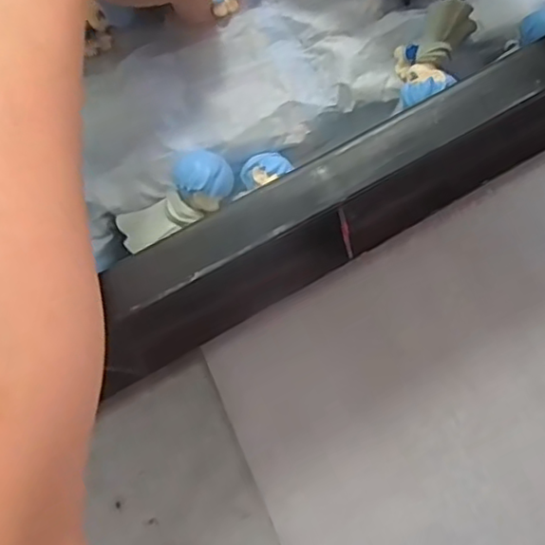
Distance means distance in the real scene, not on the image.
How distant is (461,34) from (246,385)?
0.695 feet

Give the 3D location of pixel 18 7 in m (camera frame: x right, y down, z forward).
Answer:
(-0.077, -0.084, 0.203)

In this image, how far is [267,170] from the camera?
0.294 metres

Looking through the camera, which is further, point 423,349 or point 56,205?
point 423,349

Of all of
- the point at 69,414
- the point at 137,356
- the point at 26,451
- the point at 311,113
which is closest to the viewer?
the point at 26,451

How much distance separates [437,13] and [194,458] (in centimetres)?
25.4

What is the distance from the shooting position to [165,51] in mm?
323

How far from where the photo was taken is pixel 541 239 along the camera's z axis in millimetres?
324

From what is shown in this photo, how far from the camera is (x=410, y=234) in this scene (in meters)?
0.338

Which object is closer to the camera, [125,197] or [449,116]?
[449,116]

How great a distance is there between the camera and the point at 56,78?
205 millimetres

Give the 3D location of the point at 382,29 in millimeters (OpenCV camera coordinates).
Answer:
(57, -127, 304)

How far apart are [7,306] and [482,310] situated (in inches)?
9.35

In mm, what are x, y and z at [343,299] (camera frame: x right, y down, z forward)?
(40, 14, 334)

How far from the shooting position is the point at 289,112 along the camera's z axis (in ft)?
0.987

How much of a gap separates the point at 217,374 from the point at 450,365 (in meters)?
0.123

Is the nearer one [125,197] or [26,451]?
[26,451]

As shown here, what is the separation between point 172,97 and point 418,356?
0.185 metres

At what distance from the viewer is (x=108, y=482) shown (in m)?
0.339

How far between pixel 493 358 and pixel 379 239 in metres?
0.089

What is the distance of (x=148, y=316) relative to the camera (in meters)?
0.332

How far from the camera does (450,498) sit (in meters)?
0.307

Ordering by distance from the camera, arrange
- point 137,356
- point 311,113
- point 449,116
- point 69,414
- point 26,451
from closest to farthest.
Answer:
point 26,451, point 69,414, point 449,116, point 311,113, point 137,356
